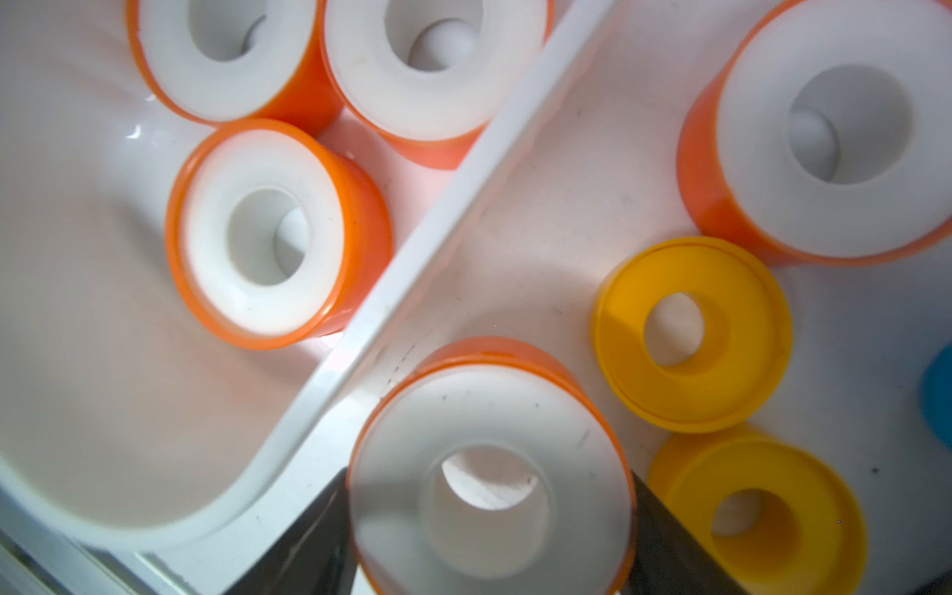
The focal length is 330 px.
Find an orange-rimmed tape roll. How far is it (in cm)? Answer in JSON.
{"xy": [259, 180], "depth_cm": 11.2}
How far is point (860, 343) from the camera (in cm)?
11.2
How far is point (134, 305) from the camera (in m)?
0.136
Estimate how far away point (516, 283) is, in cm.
12.6
